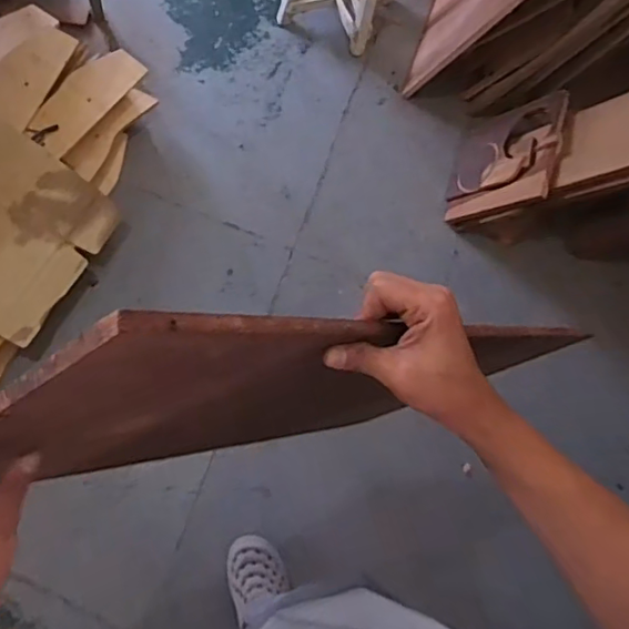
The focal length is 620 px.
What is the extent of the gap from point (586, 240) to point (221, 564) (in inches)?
46.96

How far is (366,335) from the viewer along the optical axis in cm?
47.0

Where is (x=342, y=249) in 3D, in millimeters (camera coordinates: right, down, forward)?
(62, -199, 1689)

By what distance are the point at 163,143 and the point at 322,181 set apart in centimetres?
47.2

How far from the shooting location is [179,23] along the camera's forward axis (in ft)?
5.927

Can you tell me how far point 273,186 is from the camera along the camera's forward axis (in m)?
1.689

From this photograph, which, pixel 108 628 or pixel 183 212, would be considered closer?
pixel 108 628

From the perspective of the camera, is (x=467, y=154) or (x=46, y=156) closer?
(x=46, y=156)

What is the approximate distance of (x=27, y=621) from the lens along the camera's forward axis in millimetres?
1383

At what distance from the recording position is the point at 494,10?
154.0 centimetres

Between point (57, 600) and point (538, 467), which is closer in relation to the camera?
point (538, 467)

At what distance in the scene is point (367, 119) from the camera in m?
1.778

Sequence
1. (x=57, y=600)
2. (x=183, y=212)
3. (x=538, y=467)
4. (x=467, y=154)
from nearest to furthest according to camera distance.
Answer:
(x=538, y=467) < (x=57, y=600) < (x=183, y=212) < (x=467, y=154)

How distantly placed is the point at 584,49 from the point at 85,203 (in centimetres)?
133.7

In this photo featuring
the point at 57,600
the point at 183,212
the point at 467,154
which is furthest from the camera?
the point at 467,154

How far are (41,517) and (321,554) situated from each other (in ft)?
1.965

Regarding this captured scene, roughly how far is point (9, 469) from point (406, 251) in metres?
1.396

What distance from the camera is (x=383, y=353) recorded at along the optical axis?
470 mm

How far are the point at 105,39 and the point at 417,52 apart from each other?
96.5 centimetres

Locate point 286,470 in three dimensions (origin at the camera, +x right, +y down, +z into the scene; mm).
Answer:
(-78, 310, 1495)

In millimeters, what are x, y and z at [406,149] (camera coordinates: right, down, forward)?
(255, -495, 1765)

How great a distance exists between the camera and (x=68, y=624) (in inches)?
55.08

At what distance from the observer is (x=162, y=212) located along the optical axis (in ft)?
5.402
